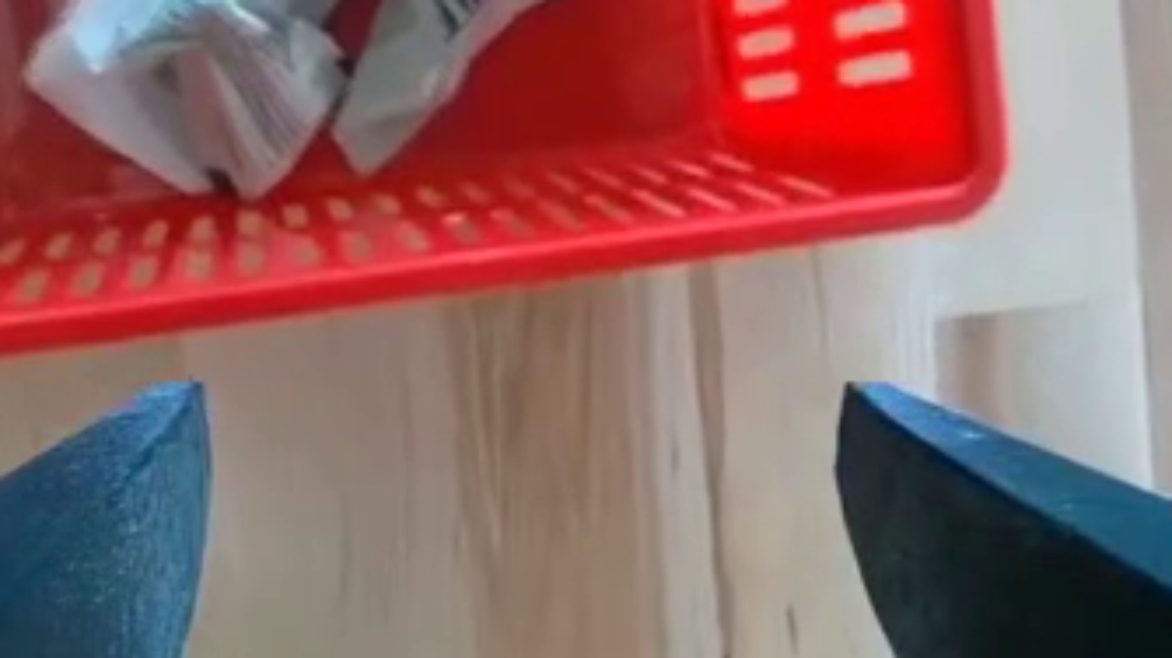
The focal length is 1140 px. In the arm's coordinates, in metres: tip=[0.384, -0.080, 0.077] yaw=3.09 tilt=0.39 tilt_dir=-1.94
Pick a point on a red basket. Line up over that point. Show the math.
Red basket: at (341, 264)
Going straight down, the gripper lands at: (423, 348)
Error right in the image ~ -0.017 m
Error up in the image ~ 0.014 m
Image right, in the arm's axes = (cos(yaw), sin(yaw)) = (cos(3.09), sin(3.09)) = (-0.999, 0.052)
Image up, in the arm's axes = (-sin(yaw), cos(yaw)) = (-0.052, -0.999)
Move = error right * image right + error up * image up = -0.017 * (-0.999, 0.052) + 0.014 * (-0.052, -0.999) = (0.016, -0.015) m
Goal = tip + move = (0.384, -0.080) + (0.016, -0.015) = (0.400, -0.095) m
Distance to move = sqrt(0.016**2 + (-0.015)**2) = 0.022 m
Already lined up (within 0.02 m)? 0.022 >= 0.02, so no
